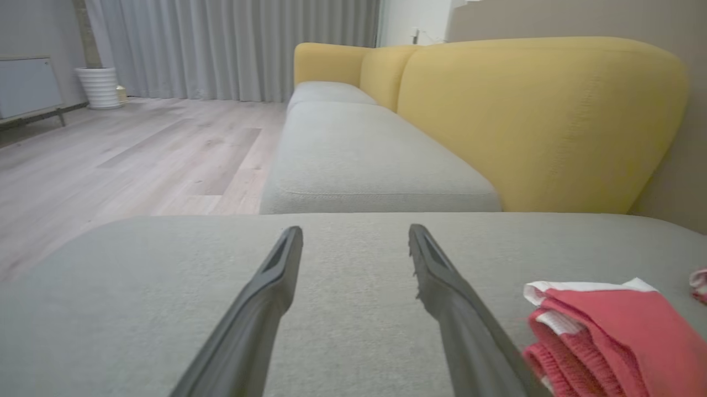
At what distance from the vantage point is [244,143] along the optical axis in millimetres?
1893

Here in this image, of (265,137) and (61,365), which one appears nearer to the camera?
(61,365)

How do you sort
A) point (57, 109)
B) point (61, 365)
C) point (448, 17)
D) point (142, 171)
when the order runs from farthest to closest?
point (57, 109) → point (448, 17) → point (142, 171) → point (61, 365)

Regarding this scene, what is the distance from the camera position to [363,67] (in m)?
2.455

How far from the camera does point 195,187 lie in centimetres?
125.3

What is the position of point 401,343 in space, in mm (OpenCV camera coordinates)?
(39, 109, 218)

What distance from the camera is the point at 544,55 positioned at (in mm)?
593

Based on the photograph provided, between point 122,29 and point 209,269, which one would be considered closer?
point 209,269

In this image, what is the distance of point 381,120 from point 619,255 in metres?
0.890

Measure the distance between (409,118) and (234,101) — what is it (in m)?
2.817

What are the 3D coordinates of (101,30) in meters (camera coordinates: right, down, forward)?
(-2.674, -1.913, 2.683)

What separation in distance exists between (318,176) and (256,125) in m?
2.026

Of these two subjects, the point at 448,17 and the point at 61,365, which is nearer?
the point at 61,365

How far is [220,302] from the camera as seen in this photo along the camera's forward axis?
24.4 centimetres

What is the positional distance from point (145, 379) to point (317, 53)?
2.797m

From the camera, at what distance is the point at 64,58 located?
223.9cm

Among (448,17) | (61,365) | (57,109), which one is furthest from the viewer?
(57,109)

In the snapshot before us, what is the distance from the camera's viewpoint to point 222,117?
2.540 metres

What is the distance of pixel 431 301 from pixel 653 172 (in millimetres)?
878

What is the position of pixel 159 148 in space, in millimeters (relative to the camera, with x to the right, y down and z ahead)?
(-1224, -395, 1675)

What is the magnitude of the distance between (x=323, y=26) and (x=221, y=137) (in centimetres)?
210.9

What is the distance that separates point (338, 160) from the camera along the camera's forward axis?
2.124ft

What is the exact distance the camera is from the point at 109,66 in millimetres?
2836
